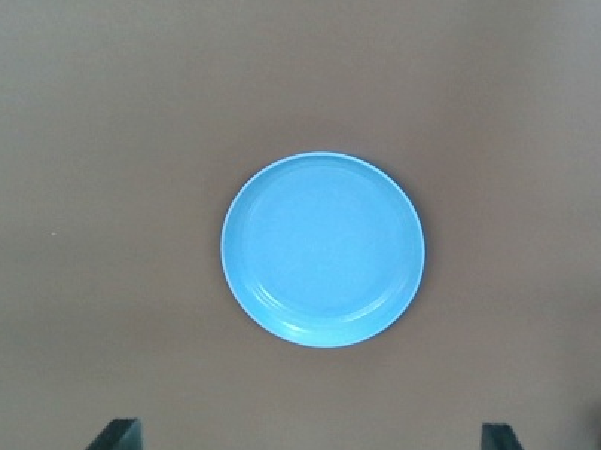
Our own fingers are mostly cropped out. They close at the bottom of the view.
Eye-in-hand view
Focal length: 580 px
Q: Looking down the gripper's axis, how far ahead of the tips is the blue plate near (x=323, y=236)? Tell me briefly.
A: 41 centimeters ahead.
